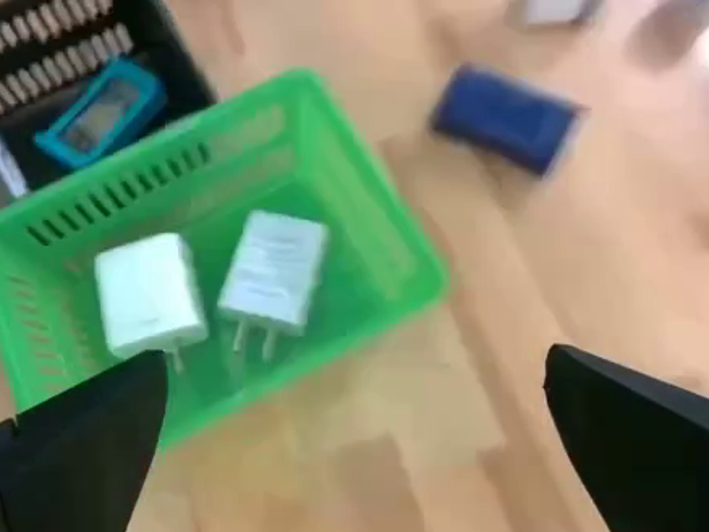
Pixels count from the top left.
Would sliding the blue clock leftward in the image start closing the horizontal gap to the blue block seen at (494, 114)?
no
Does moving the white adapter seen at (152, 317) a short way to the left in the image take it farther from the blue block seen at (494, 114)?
yes
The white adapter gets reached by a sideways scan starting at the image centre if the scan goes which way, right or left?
left
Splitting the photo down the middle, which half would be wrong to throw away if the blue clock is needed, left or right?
left
